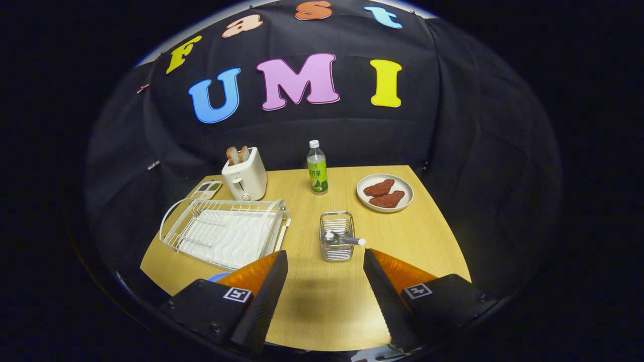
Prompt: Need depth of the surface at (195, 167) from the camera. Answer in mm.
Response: 826 millimetres

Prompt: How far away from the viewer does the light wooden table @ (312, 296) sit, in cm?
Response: 28.0 centimetres

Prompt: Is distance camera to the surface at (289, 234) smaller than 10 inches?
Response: no

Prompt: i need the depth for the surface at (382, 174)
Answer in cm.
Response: 62.3 centimetres

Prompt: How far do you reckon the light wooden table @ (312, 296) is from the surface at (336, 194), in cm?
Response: 39.5 centimetres

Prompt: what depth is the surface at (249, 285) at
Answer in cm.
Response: 7.8 centimetres

